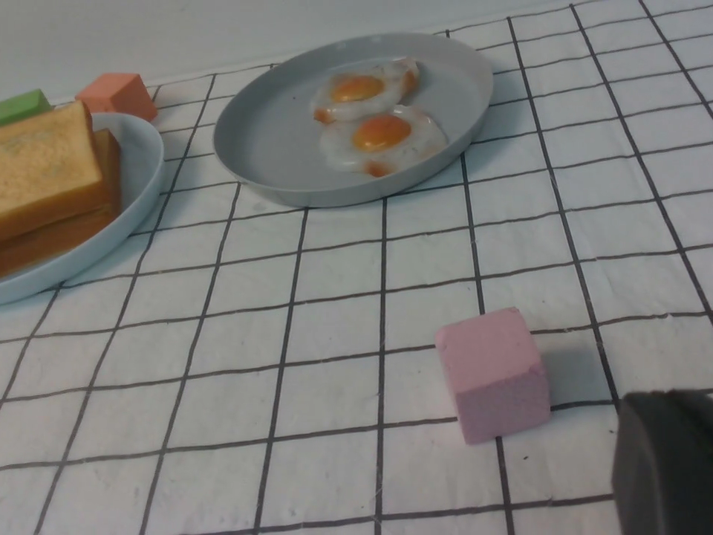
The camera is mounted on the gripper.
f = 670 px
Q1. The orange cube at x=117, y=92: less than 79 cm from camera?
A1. yes

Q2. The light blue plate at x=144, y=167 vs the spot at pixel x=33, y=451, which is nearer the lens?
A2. It's the spot at pixel x=33, y=451.

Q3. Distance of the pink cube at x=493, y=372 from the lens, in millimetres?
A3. It's about 240 mm away.

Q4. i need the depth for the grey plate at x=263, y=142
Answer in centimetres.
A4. Approximately 46.9 cm.

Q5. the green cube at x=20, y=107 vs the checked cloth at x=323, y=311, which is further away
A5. The green cube is more distant.

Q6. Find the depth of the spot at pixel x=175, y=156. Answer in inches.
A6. Maybe 19.4 in.

